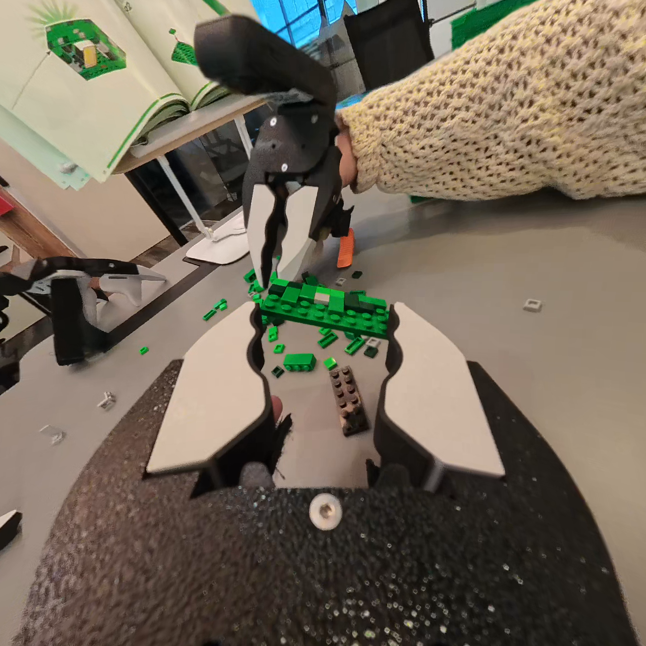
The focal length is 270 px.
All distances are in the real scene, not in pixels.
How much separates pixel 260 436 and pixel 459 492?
47 millimetres

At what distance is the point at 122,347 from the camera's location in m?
0.33

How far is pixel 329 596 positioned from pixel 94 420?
306mm

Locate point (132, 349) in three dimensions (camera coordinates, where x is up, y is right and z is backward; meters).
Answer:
(-0.032, -0.225, -0.320)

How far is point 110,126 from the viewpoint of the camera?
11.16 inches

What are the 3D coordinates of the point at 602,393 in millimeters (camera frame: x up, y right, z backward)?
(-36, 142, -138)

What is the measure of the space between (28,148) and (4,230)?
2087 millimetres

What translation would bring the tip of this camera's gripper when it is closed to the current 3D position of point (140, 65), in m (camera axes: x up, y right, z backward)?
(0.263, -0.194, -0.143)

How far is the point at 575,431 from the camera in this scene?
13.0 centimetres

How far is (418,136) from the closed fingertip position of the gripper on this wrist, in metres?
0.20

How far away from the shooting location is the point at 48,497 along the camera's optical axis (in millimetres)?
207

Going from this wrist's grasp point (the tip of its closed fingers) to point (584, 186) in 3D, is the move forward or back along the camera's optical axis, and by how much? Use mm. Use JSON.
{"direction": "forward", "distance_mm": 79}

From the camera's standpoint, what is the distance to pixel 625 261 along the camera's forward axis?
186 millimetres

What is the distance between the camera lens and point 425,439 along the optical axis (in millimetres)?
66

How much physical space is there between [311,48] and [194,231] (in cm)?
289.1

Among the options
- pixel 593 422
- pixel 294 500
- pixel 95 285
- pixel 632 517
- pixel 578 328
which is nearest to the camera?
pixel 294 500

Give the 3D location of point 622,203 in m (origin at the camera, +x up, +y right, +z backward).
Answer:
(0.099, 0.248, -0.224)

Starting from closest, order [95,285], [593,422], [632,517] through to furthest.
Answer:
[632,517]
[593,422]
[95,285]

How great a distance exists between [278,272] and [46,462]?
0.26 metres

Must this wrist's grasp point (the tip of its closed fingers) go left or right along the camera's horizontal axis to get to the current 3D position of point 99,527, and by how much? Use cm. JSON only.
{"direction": "left", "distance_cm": 4.3}

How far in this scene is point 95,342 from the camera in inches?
12.85

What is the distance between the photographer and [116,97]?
11.01 inches

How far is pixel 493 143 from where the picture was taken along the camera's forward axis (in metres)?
0.23

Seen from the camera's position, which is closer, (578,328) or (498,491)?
(498,491)

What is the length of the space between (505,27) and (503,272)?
0.579ft

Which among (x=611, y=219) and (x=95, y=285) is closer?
(x=611, y=219)

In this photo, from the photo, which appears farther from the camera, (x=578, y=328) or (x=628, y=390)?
(x=578, y=328)
